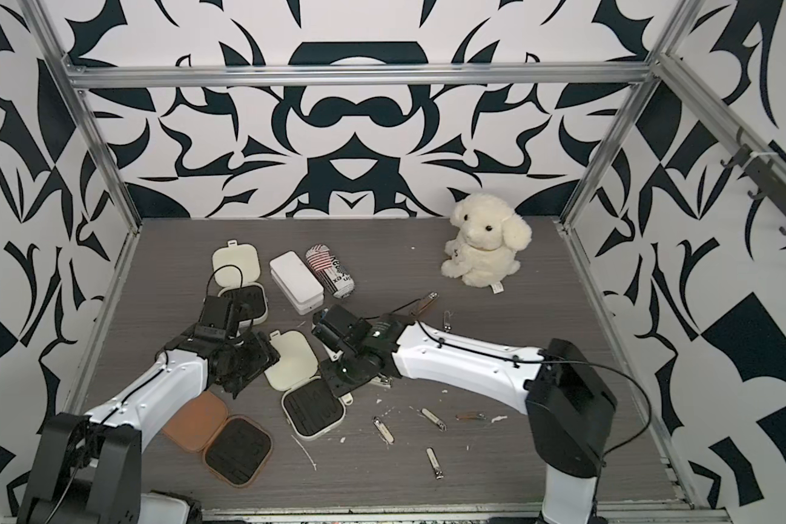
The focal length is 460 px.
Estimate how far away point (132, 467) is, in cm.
44.3
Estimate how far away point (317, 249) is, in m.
1.12
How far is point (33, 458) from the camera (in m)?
0.44
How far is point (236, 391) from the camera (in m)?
0.84
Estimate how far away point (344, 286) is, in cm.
105.6
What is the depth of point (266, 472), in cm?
83.3
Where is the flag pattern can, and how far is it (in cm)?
(320, 258), 110.3 cm
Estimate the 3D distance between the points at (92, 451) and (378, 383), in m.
0.57
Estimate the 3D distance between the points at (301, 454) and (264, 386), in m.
0.15
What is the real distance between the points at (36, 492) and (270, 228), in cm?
89.9
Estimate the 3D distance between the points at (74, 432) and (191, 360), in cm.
18.4
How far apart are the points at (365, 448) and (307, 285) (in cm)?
36.7
